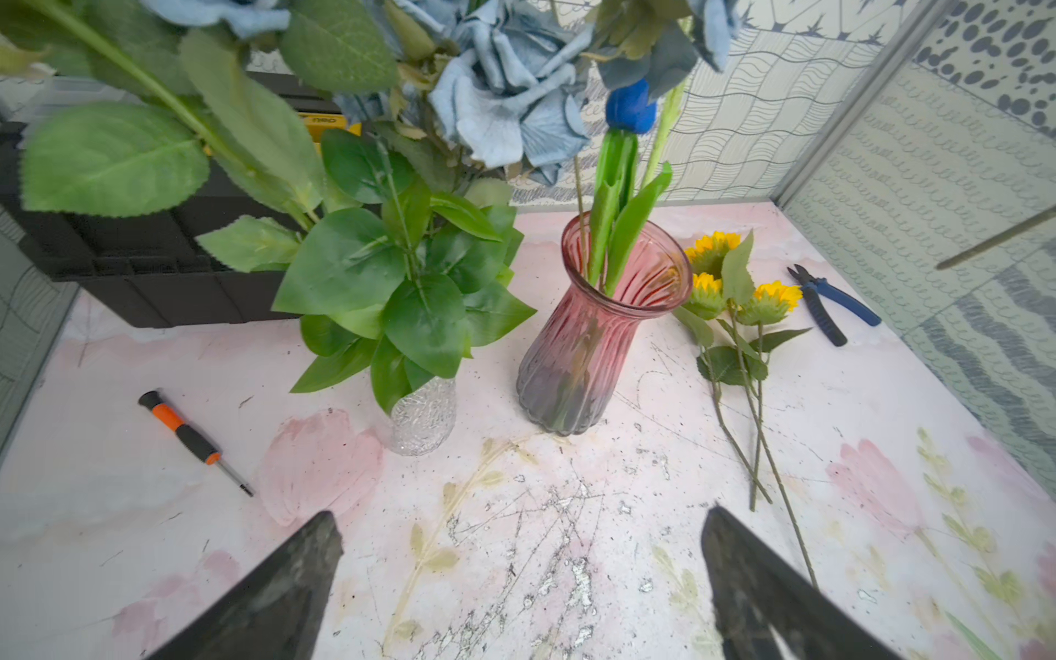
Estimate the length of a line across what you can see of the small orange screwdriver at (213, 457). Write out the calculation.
Real size ≈ 14.2 cm
Endpoints: (144, 393), (253, 495)
Size in pixels = √((253 − 144)² + (495 − 393)²) = 149 px
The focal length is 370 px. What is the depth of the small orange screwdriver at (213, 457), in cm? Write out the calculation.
Distance = focal length × real size / size in pixels = 370 × 14.2 / 149 = 35.3 cm
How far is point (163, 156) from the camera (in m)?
0.134
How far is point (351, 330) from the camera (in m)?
0.194
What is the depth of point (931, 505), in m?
0.438
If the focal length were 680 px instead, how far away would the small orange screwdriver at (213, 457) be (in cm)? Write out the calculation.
Distance = focal length × real size / size in pixels = 680 × 14.2 / 149 = 64.8 cm
